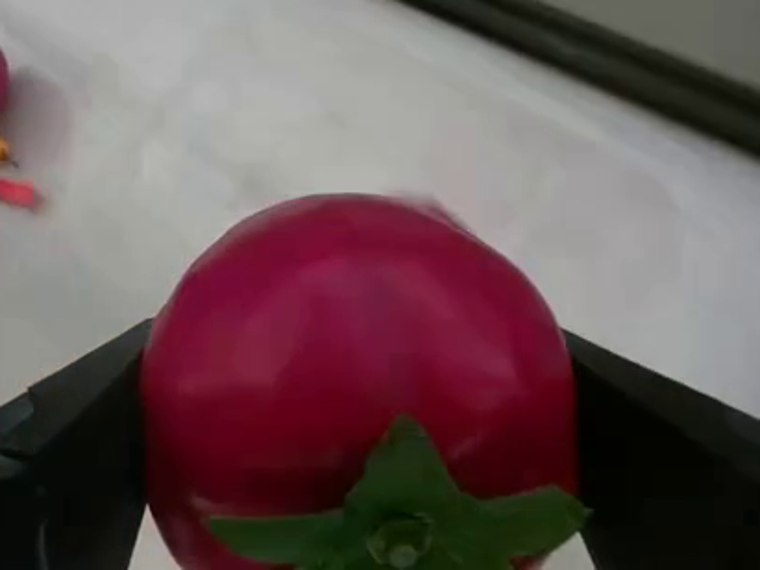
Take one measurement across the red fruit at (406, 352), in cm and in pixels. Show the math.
Physical size: about 5.8 cm
Endpoints: (146, 415), (552, 317)
Size in the image = sqrt((552 - 146)^2 + (415 - 317)^2) = 418 px
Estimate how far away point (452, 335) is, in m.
0.075
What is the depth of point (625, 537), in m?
0.079
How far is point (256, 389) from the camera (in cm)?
7.4
